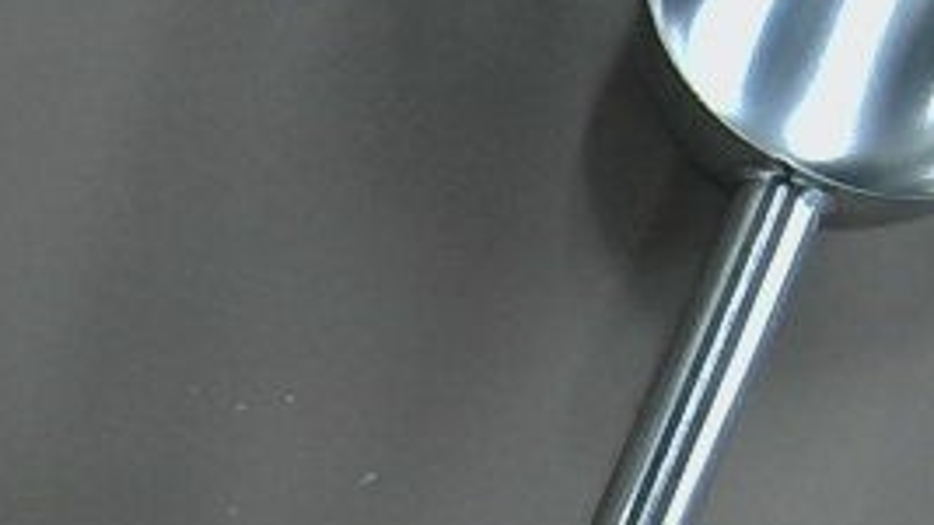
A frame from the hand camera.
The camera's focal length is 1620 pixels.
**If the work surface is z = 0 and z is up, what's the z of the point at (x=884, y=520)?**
0.0 inches

